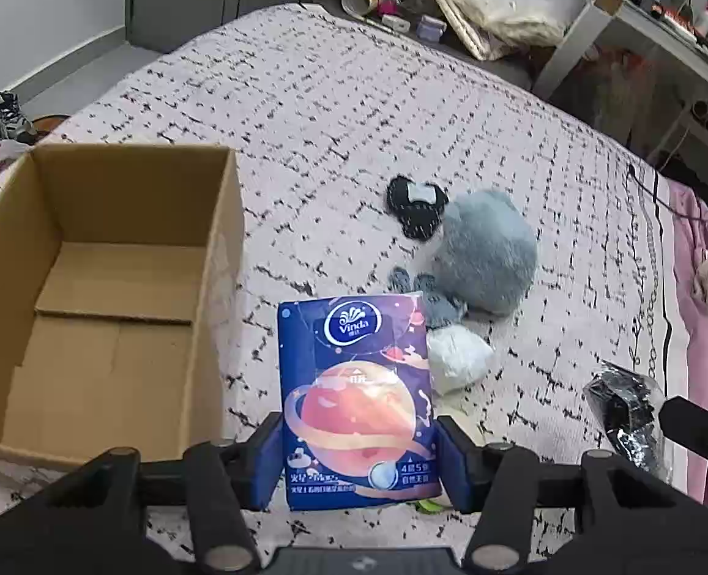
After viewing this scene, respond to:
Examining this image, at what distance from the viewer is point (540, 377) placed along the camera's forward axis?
31.4cm

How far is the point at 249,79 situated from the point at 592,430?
1.647ft

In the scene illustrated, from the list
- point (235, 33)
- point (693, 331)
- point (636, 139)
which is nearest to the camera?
point (693, 331)

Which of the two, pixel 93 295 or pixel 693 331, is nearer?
pixel 93 295

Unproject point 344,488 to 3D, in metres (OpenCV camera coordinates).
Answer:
(-0.003, 0.059, 0.126)

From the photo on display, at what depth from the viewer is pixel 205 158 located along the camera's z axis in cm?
26.7

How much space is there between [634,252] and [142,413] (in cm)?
50.7

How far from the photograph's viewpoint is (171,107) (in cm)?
43.3

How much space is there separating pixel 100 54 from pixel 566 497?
1778 mm

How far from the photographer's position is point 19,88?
3.368 ft

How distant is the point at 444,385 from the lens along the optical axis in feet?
0.903

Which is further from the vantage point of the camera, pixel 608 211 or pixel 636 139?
pixel 636 139

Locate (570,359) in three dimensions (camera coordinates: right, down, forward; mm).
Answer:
(171, 55, 328)

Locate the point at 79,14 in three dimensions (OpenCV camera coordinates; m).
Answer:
(-0.907, -0.923, 1.108)

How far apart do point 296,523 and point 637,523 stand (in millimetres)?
212

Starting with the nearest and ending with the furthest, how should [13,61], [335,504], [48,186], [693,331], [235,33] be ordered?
1. [335,504]
2. [48,186]
3. [693,331]
4. [235,33]
5. [13,61]

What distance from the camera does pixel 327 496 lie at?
12.5cm

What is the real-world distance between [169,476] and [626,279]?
17.70 inches

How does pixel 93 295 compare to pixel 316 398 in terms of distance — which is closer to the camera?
pixel 316 398

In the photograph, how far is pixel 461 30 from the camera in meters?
0.738

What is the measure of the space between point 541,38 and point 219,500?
910 millimetres

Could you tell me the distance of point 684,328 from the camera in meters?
0.406

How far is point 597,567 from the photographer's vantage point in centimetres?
4.9
